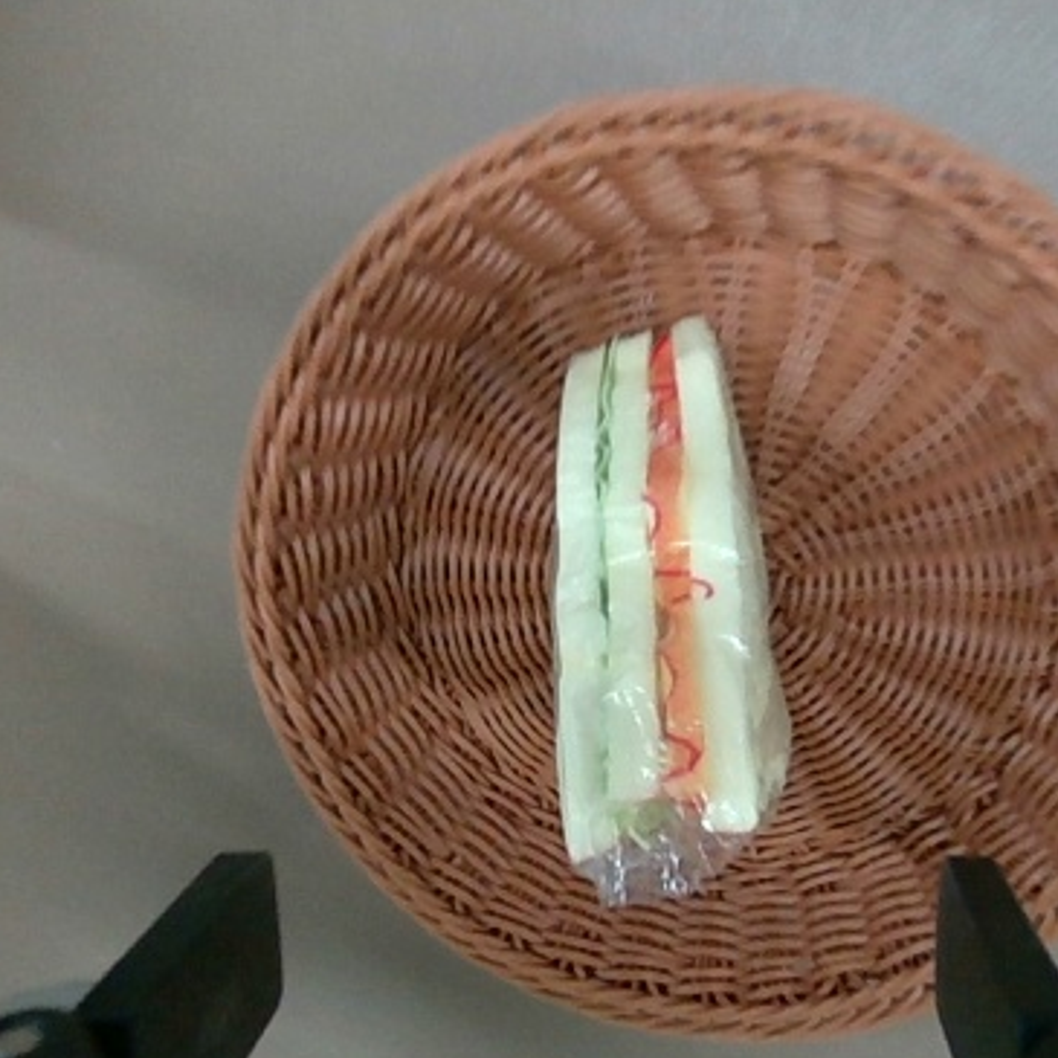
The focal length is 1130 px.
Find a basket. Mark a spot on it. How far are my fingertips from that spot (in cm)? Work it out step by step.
Where the fingertips would meet: at (617, 870), depth ≈ 16.3 cm
Basket: at (1042, 673), depth ≈ 36.4 cm
Forward = object depth - fingertip depth = 36.4 - 16.3 = 20.1 cm
Right of the fingertips ≈ 12.3 cm
Down from the fingertips ≈ 0.1 cm
Straight-line distance = √(forward² + right² + down²) = √(20.1² + 12.3² + 0.1²) = 23.6 cm
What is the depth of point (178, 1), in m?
0.352
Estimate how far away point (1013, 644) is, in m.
0.362
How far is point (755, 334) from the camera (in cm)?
34.3
